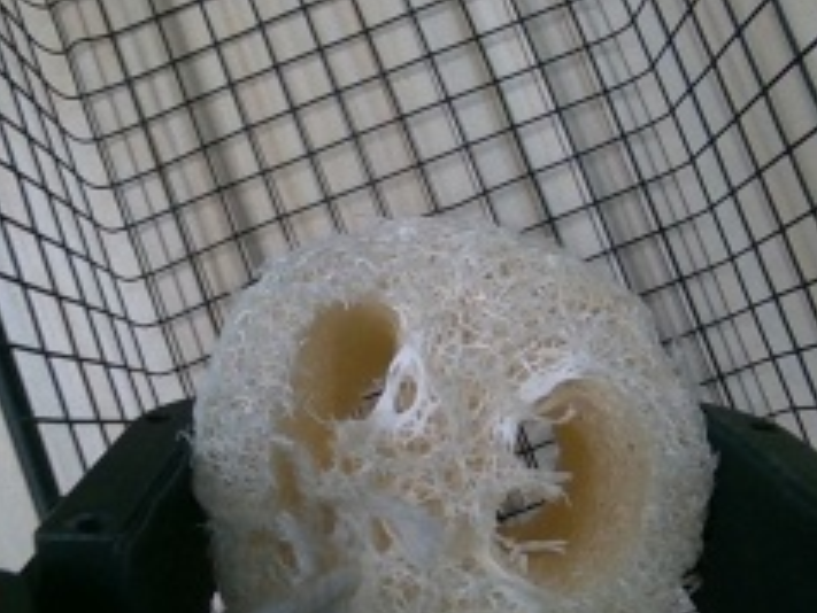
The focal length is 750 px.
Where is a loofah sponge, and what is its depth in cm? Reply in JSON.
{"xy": [429, 342], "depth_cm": 7.4}
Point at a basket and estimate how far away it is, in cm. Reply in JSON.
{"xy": [163, 125], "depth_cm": 19.9}
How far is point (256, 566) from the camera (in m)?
0.071
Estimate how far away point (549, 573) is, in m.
0.072
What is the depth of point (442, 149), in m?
0.196
